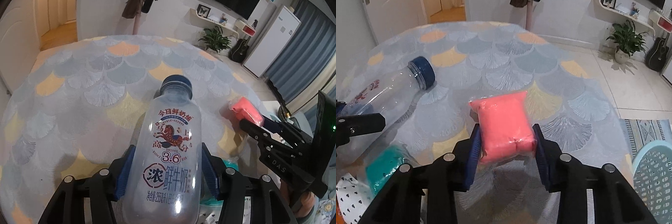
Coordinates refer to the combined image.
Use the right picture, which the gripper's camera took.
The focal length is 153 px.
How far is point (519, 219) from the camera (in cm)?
8.8
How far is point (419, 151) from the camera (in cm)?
12.4
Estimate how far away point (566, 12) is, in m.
1.382
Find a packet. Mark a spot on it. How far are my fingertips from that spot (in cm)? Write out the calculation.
Where the fingertips would meet: at (509, 134), depth ≈ 12.9 cm
Packet: at (506, 124), depth ≈ 11.0 cm
Forward = object depth - fingertip depth = 11.0 - 12.9 = -1.9 cm
Right of the fingertips ≈ -0.3 cm
Down from the fingertips ≈ -1.3 cm
Straight-line distance = √(forward² + right² + down²) = √((-1.9)² + (-0.3)² + (-1.3)²) = 2.3 cm
